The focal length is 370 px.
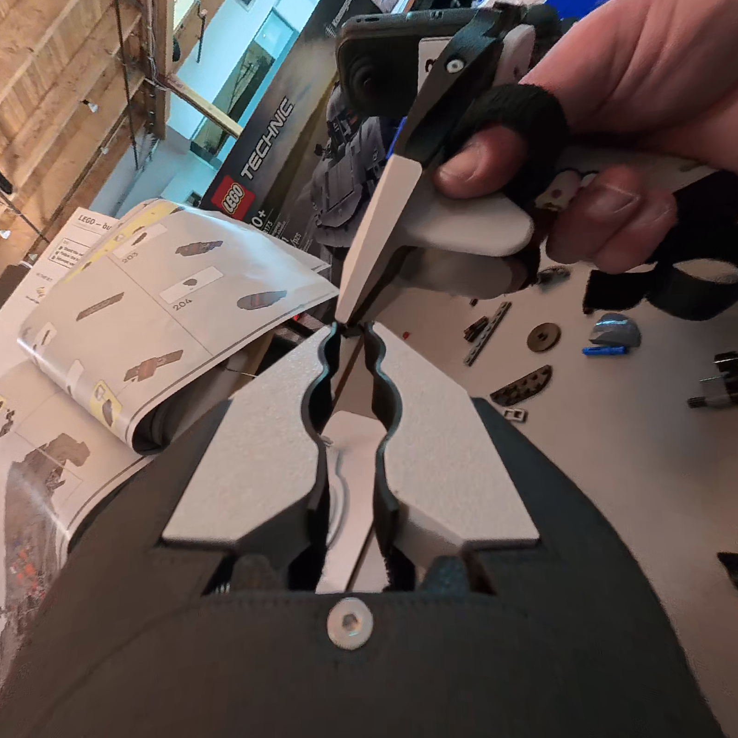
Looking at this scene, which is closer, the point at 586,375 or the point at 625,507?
the point at 625,507

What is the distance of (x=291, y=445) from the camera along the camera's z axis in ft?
0.265

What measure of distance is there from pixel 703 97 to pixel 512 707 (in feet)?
0.615

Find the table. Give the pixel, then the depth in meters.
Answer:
(630, 474), 0.198 meters

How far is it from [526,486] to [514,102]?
126 millimetres

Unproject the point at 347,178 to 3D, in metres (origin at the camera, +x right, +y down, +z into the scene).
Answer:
(-0.030, -0.261, 0.505)

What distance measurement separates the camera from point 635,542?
183 millimetres

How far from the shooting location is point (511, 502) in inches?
2.78

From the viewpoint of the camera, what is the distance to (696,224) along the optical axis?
15.1cm

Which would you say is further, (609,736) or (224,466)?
(224,466)

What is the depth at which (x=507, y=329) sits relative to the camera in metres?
0.314

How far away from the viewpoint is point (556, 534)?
66mm

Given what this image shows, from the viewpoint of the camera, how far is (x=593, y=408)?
0.750 ft

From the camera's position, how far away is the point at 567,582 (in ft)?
0.193

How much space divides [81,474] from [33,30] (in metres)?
5.383

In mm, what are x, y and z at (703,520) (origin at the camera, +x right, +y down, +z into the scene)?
(144, 65, 169)

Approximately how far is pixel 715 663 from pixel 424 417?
0.165 metres

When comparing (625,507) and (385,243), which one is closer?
(385,243)
